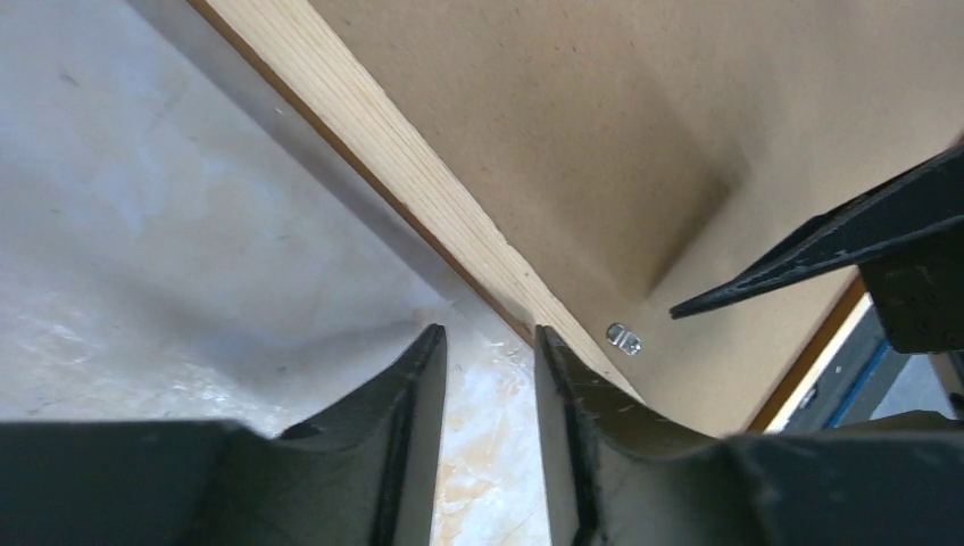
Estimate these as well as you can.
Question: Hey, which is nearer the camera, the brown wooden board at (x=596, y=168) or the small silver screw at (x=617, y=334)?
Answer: The brown wooden board.

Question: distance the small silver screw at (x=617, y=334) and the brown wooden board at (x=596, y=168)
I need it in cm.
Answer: About 6.8 centimetres.

